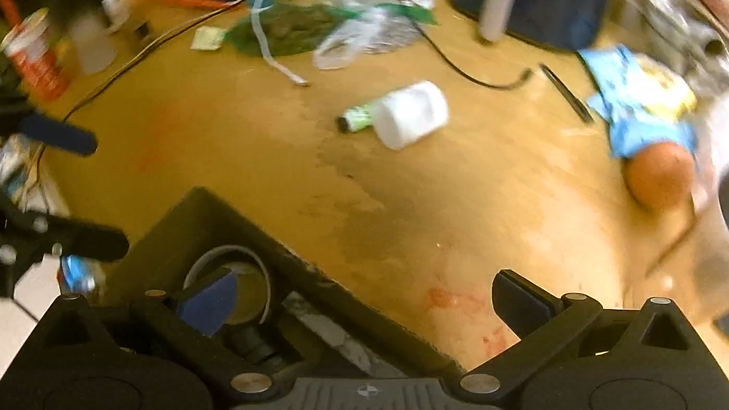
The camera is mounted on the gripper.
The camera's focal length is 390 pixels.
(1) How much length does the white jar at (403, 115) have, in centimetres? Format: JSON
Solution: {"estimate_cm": 7.6}
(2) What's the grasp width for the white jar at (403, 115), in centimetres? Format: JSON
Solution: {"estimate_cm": 5.3}
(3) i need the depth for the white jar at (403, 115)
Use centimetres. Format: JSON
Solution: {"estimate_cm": 35.7}
